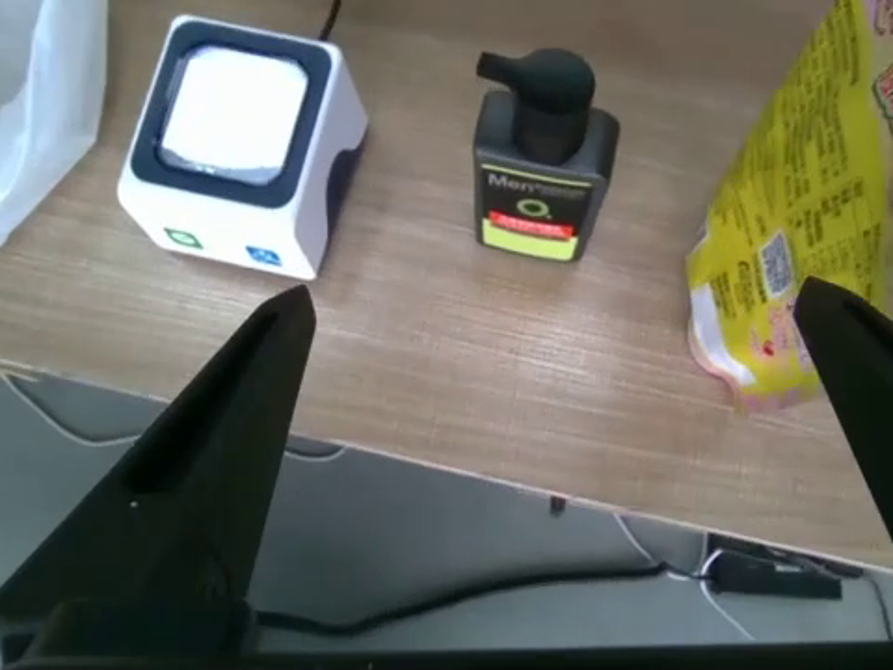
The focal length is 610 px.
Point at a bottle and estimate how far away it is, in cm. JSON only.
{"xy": [546, 138], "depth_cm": 25.8}
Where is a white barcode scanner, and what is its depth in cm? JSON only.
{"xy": [248, 146], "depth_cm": 30.3}
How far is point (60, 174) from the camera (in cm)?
34.6
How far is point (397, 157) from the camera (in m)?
0.37
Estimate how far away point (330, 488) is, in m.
0.95
